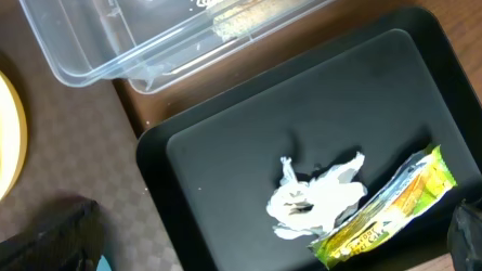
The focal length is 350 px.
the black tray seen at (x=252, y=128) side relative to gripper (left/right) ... Left
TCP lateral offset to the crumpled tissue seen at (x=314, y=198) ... Right by 4 cm
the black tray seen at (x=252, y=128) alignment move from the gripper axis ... Left by 2 cm, down by 8 cm
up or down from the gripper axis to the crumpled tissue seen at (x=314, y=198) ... Down
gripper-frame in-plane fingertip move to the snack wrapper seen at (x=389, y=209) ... Right by 10 cm, down by 13 cm
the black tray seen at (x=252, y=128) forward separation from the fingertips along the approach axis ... 21 cm
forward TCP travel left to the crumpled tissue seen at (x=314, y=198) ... 17 cm
